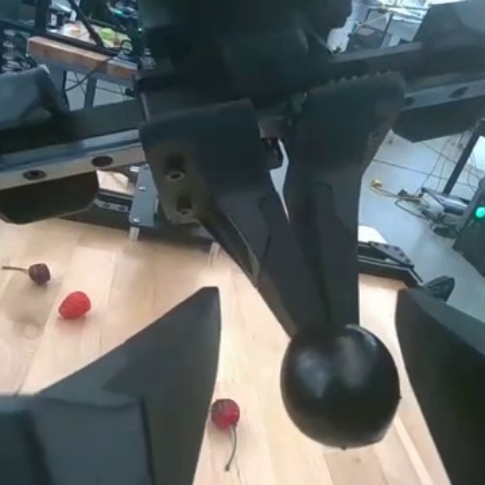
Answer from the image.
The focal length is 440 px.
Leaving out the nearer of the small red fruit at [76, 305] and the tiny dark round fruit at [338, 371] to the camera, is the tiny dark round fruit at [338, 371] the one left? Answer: no
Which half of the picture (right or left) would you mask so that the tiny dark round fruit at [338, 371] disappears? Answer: right
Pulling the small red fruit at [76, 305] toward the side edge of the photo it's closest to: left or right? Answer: left
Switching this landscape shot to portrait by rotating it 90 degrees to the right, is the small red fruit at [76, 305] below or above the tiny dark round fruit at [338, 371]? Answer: above
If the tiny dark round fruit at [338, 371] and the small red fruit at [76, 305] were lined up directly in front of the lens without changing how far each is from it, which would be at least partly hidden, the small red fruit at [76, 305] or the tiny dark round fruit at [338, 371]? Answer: the small red fruit
